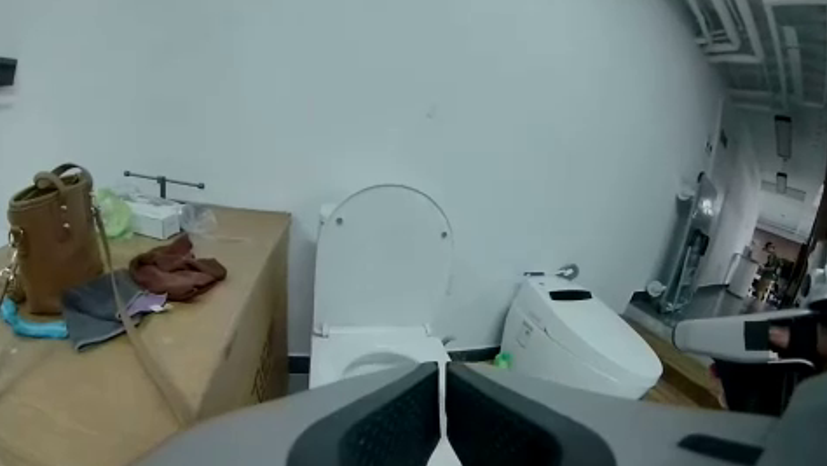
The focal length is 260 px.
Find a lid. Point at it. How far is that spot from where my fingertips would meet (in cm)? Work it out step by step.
Where the fingertips would meet: at (458, 356), depth ~ 11.0 cm
Lid: at (386, 246), depth ~ 65.4 cm
Ahead = object depth - fingertip depth = 65.4 - 11.0 = 54.4 cm
Right of the fingertips ~ -14.5 cm
Down from the fingertips ~ -2.5 cm
Straight-line distance = sqrt(ahead**2 + right**2 + down**2) = sqrt(54.4**2 + (-14.5)**2 + (-2.5)**2) = 56.4 cm
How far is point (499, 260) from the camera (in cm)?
110.6
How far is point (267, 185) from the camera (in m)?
0.699
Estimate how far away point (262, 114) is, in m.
0.632
